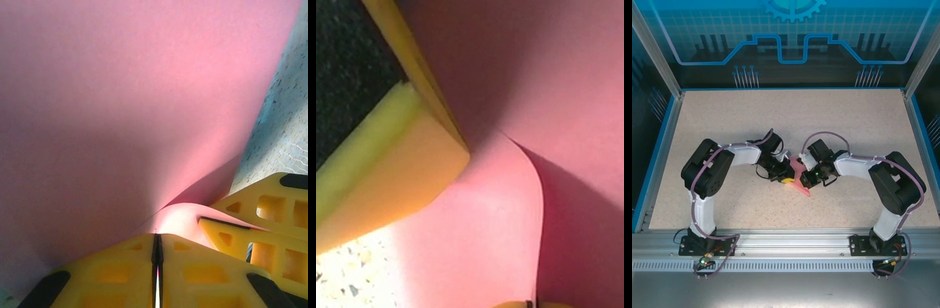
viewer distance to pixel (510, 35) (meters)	0.091
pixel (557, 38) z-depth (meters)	0.087
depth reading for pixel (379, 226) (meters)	0.085
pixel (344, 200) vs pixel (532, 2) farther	pixel (532, 2)
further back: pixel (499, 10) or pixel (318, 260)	pixel (318, 260)
